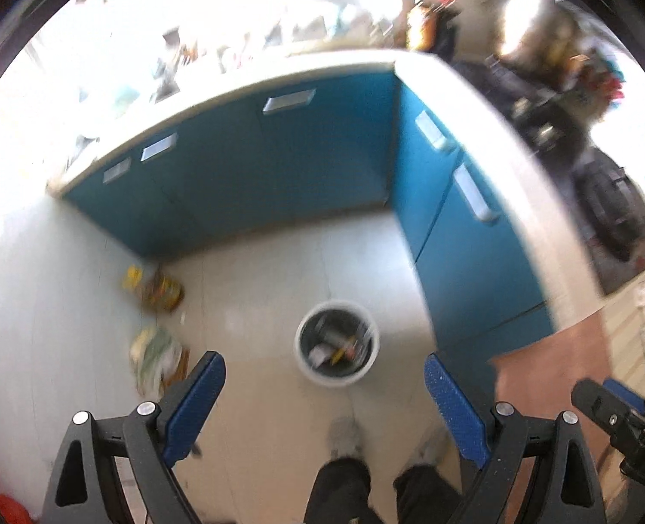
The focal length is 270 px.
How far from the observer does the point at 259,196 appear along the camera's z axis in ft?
3.075

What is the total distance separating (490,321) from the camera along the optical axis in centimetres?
43.8

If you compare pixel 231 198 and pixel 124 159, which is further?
pixel 231 198

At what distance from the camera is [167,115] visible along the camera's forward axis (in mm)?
528

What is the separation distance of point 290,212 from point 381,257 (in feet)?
1.412

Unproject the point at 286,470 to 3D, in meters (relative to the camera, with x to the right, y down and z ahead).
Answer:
(-0.140, 0.801, 0.775)

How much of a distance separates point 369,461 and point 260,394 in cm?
50.3

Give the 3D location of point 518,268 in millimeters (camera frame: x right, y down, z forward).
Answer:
(305, 6, 327)

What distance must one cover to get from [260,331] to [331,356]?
36.0 cm

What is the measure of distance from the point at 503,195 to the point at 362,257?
80.8 cm

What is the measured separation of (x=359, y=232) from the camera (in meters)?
1.171

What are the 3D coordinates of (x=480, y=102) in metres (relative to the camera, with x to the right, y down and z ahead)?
(0.314, -0.326, 0.385)

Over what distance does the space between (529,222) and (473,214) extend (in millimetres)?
166

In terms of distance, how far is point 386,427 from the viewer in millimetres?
819

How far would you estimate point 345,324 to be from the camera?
803 mm

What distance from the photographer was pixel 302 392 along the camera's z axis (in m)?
0.908

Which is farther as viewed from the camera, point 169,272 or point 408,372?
point 169,272

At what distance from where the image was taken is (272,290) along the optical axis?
109.5 cm

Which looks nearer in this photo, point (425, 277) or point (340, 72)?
point (340, 72)

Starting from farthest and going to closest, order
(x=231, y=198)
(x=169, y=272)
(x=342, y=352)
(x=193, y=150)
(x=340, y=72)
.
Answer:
(x=169, y=272), (x=231, y=198), (x=342, y=352), (x=193, y=150), (x=340, y=72)

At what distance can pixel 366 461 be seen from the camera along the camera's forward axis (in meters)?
0.768

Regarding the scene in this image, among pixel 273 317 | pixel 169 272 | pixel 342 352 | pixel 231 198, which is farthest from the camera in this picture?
pixel 169 272

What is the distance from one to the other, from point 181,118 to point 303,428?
1.098 metres
